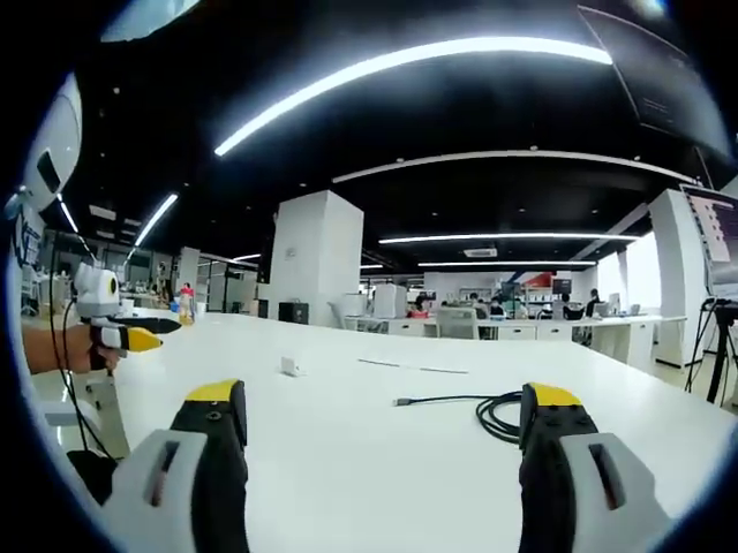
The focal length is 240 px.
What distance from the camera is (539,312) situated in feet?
17.432

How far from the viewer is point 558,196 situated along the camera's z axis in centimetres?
303.6

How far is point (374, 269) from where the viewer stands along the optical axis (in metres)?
5.554

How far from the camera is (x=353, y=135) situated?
242.2 cm

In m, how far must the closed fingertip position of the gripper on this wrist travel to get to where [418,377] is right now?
0.404

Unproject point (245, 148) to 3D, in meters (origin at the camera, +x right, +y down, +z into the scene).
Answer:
(-1.773, -1.727, 2.424)

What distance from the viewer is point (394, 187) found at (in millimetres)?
3543

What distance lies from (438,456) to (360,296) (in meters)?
2.803

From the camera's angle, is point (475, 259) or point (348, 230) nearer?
point (348, 230)

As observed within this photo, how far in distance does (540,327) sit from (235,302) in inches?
250.40

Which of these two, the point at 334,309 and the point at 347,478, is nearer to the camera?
the point at 347,478

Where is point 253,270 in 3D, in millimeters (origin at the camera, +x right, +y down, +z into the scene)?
(-3327, -303, 5637)

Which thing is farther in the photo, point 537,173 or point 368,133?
point 537,173

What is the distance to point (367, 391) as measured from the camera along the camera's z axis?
1.300 feet

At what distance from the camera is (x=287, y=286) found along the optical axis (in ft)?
11.384

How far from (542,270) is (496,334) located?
4.205 metres

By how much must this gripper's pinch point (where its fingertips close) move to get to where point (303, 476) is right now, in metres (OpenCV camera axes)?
(-0.078, 0.110, 0.022)

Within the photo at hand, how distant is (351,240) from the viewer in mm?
3950

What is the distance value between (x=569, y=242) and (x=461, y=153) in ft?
13.521

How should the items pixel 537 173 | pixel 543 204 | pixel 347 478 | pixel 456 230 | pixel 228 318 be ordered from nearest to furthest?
pixel 347 478 < pixel 228 318 < pixel 537 173 < pixel 543 204 < pixel 456 230

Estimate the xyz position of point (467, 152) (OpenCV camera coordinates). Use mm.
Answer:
(1014, -1550, 2501)

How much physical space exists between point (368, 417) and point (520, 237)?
18.461 feet

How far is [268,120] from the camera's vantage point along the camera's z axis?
1740 mm

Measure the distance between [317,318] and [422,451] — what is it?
10.373 feet

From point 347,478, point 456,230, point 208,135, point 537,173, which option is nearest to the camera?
point 347,478

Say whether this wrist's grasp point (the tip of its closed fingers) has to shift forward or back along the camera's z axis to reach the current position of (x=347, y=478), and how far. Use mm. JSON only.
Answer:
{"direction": "forward", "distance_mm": 28}

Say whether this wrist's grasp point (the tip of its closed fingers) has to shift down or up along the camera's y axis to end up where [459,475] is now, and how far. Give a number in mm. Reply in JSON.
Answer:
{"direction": "down", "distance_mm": 117}
